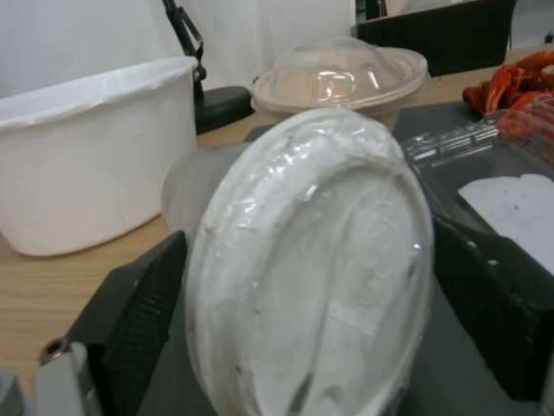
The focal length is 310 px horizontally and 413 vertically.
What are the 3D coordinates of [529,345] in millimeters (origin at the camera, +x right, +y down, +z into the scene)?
(62, 25, 75)

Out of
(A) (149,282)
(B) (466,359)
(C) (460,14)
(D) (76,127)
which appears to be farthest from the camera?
(C) (460,14)

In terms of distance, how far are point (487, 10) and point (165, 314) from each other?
555 millimetres

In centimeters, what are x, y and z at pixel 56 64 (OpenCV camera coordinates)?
(-51.6, -25.2, 70.9)

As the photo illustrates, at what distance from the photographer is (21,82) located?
0.740 m

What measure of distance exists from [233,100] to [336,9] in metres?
0.224

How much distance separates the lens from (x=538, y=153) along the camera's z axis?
0.732 ft

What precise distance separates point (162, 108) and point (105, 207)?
0.248ft

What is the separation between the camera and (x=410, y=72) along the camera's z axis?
0.243m

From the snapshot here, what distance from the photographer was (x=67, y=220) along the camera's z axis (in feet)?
0.787

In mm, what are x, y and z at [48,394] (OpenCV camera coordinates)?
(-48, 29, 63)

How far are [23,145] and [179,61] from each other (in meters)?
0.182

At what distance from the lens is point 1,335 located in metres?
0.194

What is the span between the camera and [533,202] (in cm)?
18.8

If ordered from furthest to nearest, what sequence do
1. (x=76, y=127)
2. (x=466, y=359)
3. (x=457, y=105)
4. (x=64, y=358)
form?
1. (x=457, y=105)
2. (x=76, y=127)
3. (x=466, y=359)
4. (x=64, y=358)

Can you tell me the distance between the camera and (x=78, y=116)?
210mm

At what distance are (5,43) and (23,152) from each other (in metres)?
0.730

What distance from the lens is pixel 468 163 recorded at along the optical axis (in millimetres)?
238

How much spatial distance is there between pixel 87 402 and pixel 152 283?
3.1 centimetres

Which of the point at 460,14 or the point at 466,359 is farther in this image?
the point at 460,14

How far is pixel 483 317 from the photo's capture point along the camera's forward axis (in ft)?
0.299

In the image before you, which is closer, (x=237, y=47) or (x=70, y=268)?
(x=70, y=268)

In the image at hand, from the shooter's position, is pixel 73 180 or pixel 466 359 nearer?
pixel 466 359
